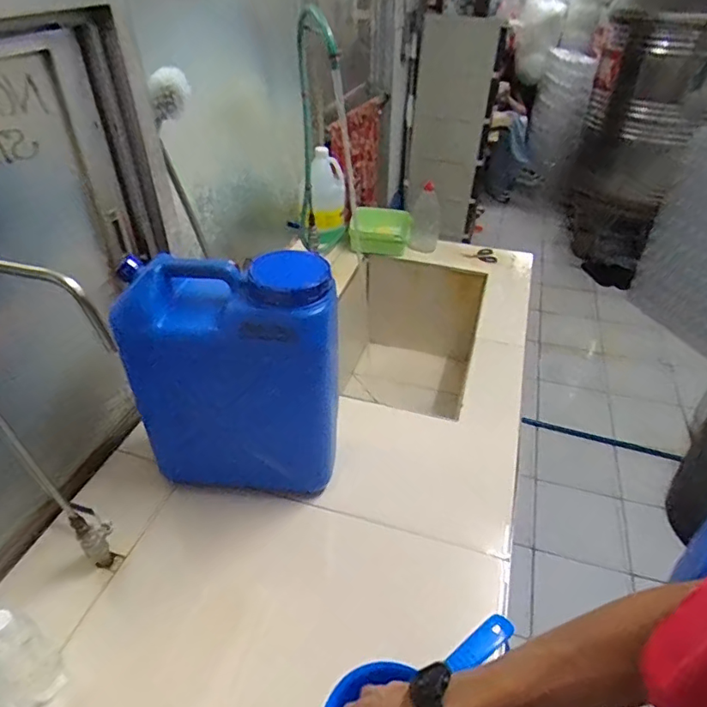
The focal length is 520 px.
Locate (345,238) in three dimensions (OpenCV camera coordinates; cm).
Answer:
(-2.5, -36.1, 161.3)

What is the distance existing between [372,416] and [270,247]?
60.7 cm

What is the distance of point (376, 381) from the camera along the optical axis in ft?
5.507

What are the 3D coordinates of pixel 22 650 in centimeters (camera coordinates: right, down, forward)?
(-39.3, 35.3, 61.3)

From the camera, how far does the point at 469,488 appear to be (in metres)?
1.078

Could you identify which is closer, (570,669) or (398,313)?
(570,669)

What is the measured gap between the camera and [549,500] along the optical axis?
1748 millimetres

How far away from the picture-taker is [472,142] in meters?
2.521

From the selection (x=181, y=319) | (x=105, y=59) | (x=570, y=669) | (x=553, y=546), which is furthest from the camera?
(x=553, y=546)

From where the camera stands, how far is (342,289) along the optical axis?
1.734 metres

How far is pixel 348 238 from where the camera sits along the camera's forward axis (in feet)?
5.276

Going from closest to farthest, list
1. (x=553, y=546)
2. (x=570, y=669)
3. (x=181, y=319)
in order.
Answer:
1. (x=570, y=669)
2. (x=181, y=319)
3. (x=553, y=546)

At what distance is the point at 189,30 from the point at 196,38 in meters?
0.023

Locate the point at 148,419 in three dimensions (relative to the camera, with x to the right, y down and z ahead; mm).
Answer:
(-332, 107, 833)

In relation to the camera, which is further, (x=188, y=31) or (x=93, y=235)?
(x=188, y=31)

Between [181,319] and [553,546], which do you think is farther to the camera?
[553,546]

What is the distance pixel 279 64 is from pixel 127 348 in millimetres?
1013

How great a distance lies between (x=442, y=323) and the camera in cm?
167.3

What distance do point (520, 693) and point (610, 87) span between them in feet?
8.776

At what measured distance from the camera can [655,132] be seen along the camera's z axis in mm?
2308

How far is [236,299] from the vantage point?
2.395 ft

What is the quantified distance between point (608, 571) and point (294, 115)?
5.630ft

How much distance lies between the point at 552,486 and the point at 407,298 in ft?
2.705
